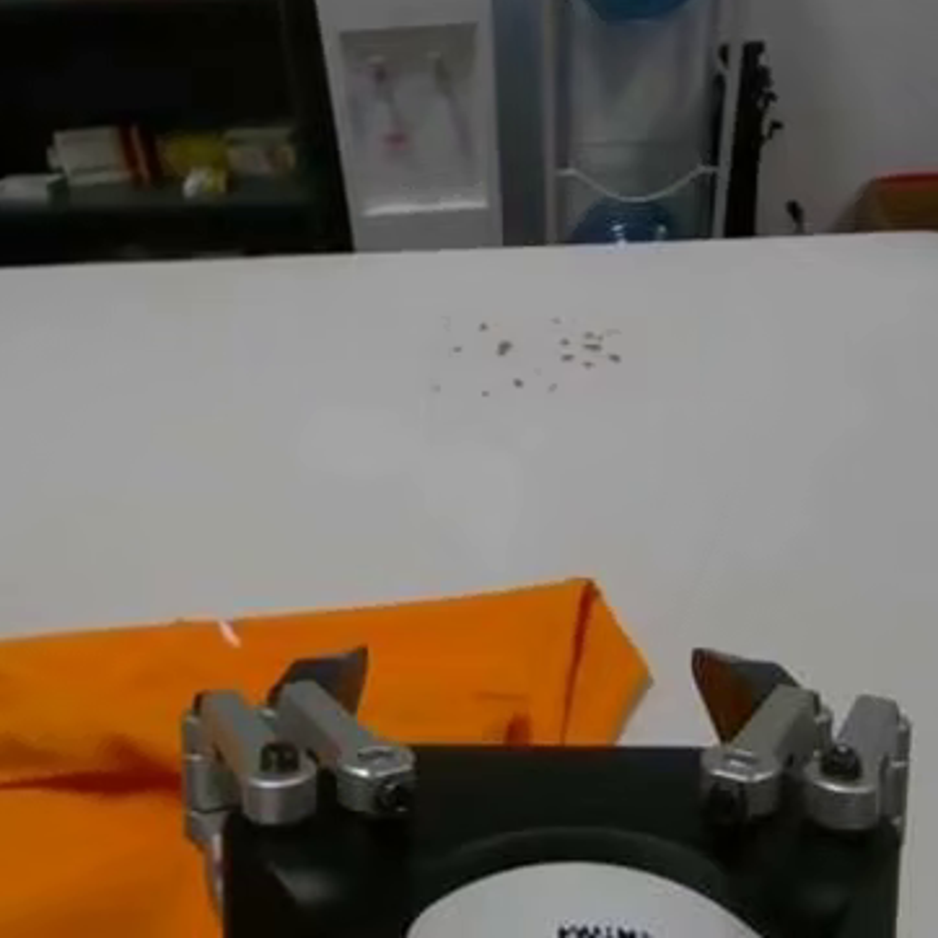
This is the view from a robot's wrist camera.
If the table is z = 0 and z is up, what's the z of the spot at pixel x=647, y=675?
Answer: roughly 0.000m
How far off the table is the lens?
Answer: roughly 0.270m
